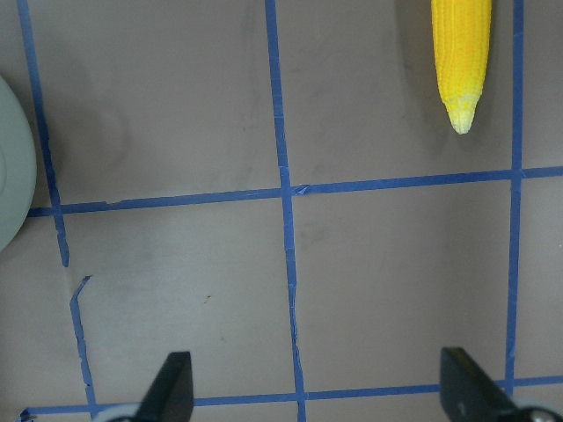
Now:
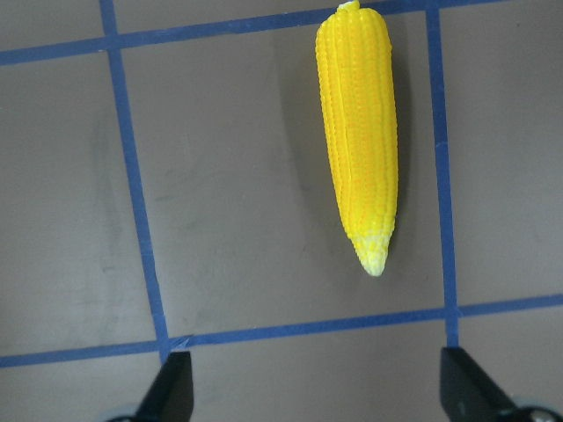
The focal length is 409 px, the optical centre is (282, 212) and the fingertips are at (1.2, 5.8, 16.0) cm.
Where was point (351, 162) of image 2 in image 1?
[456, 33]
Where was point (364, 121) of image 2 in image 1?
[469, 0]
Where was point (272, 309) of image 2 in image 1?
[374, 166]
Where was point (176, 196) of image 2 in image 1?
[305, 69]
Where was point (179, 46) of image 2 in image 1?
out of view
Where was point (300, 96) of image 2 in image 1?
out of view
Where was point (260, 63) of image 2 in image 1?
out of view
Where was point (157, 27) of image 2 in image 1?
out of view
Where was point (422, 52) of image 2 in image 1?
out of view
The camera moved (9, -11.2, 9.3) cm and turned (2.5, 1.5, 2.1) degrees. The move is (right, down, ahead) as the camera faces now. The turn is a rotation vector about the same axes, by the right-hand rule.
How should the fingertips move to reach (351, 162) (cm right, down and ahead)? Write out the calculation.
In image 1: (456, 33)
Lens distortion: small
With the camera's turn undone = (456, 33) rotated by (-2.5, -1.5, -2.1) degrees = (434, 50)
Parallax in y = 50 - 162 = -112 px
Pixels from centre = 50 - 212 = -162 px
Depth = (focal length * move down - pixels from centre * move ahead) / parallax = (409 * (-11.2) - (-162) * 9.3) / (-112) = (-4580.8 - (-1506.6)) / (-112) = -3074.2 / (-112) = 27.4 cm
Right of the camera = (x - centre x) * depth / focal length = (351 - 282) * 27.4 / 409 = 4.6 cm
Down from the camera = (y - centre y) * depth / focal length = (162 - 212) * 27.4 / 409 = -3.3 cm
From the fingertips = (right, down, depth) - fingertips = (4.6, -3.3, 27.4) - (1.2, 5.8, 16.0) = (3.4, -9.1, 11.4) cm
If I closed now, would that point be between the fingertips? no
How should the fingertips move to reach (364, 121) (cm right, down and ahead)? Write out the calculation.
In image 1: (469, 0)
Lens distortion: small
With the camera's turn undone = (469, 0) rotated by (-2.5, -1.5, -2.1) degrees = (445, 18)
Parallax in y = 18 - 121 = -103 px
Pixels from centre = 18 - 212 = -194 px
Depth = (focal length * move down - pixels from centre * move ahead) / parallax = (409 * (-11.2) - (-194) * 9.3) / (-103) = (-4580.8 - (-1804.2)) / (-103) = -2776.6 / (-103) = 27.0 cm
Right of the camera = (x - centre x) * depth / focal length = (364 - 282) * 27.0 / 409 = 5.4 cm
Down from the camera = (y - centre y) * depth / focal length = (121 - 212) * 27.0 / 409 = -6.0 cm
From the fingertips = (right, down, depth) - fingertips = (5.4, -6.0, 27.0) - (1.2, 5.8, 16.0) = (4.2, -11.8, 11.0) cm
If I closed now, would that point be between the fingertips? no
